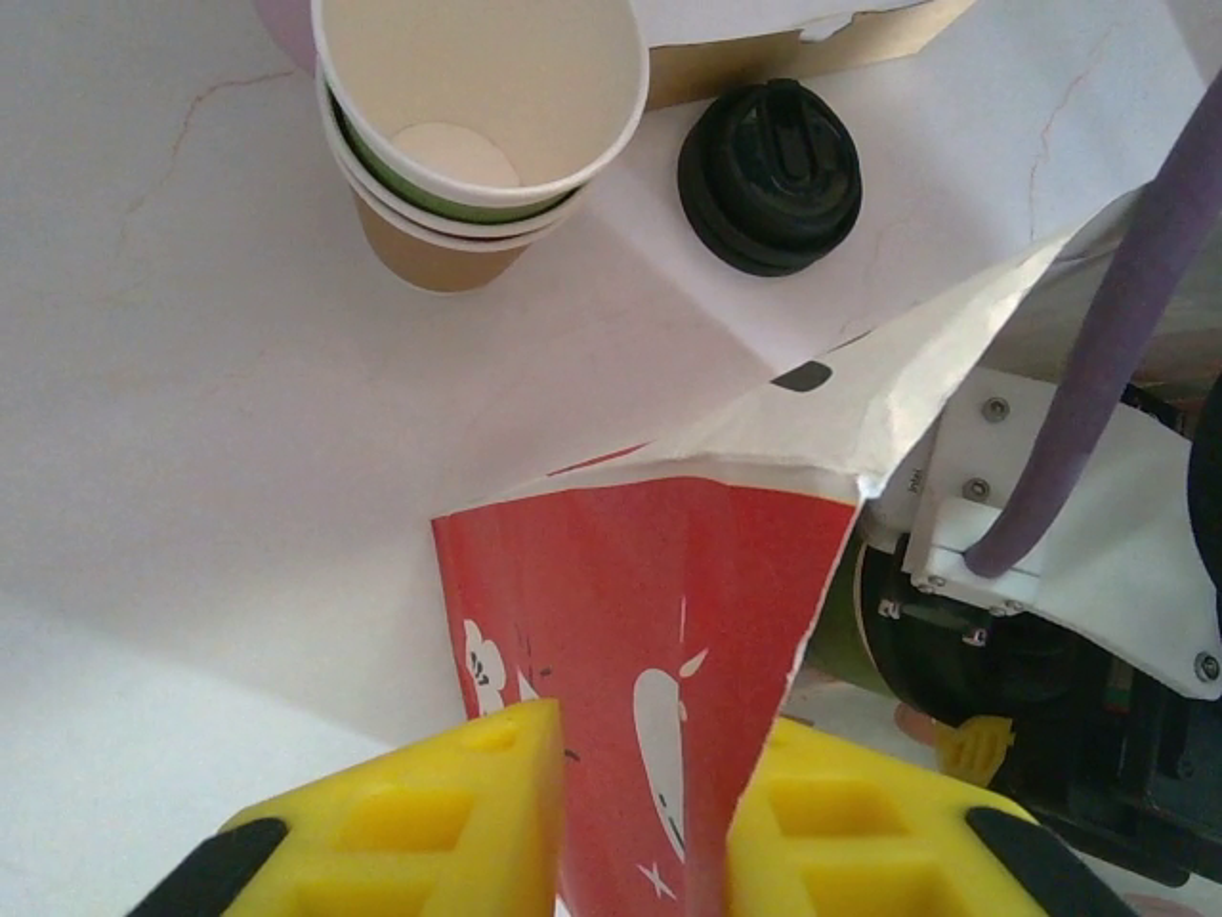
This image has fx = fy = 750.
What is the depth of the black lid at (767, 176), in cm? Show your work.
Real size: about 8.6 cm
Edge pixels: (711, 105), (827, 251)
Size in the image = sqrt((827 - 711)^2 + (251 - 105)^2) = 186 px
Distance from the camera = focal length * real size / size in the image = 750 * 8.6 / 186 = 34.7 cm
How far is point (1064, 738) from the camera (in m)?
0.181
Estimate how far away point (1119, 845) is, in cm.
17.2
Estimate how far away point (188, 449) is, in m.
0.281
